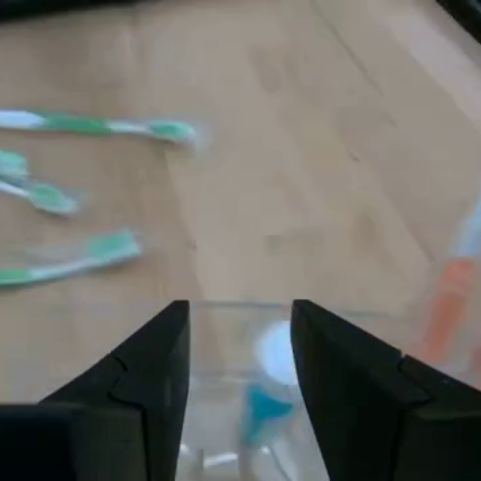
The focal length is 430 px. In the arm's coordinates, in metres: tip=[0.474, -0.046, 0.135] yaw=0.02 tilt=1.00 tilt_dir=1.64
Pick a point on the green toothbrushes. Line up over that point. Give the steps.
Green toothbrushes: at (10, 182)
Going straight down, the gripper lands at: (237, 435)
Error right in the picture ~ -0.153 m
Error up in the picture ~ 0.163 m
Picture right, in the arm's axes = (cos(yaw), sin(yaw)) = (cos(0.02), sin(0.02)) = (1.000, 0.020)
Picture up, in the arm's axes = (-sin(yaw), cos(yaw)) = (-0.020, 1.000)
Move = error right * picture right + error up * picture up = -0.153 * (1.000, 0.020) + 0.163 * (-0.020, 1.000) = (-0.156, 0.160) m
Target = tip + move = (0.474, -0.046) + (-0.156, 0.160) = (0.318, 0.114) m
Distance to move = sqrt((-0.156)**2 + 0.160**2) = 0.223 m
Lined up already (within 0.02 m)? 0.223 >= 0.02, so no
